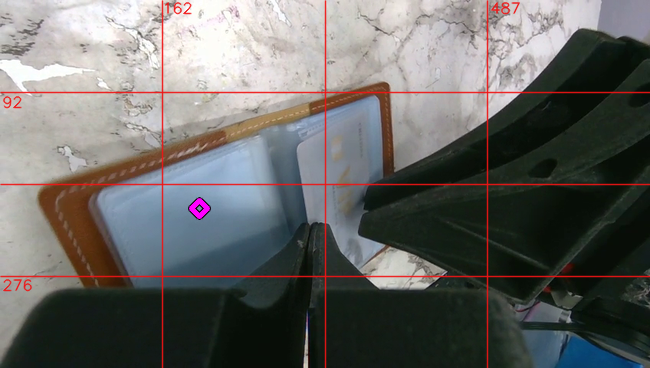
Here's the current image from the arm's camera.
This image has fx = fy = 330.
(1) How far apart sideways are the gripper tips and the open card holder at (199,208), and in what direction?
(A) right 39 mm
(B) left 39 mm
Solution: B
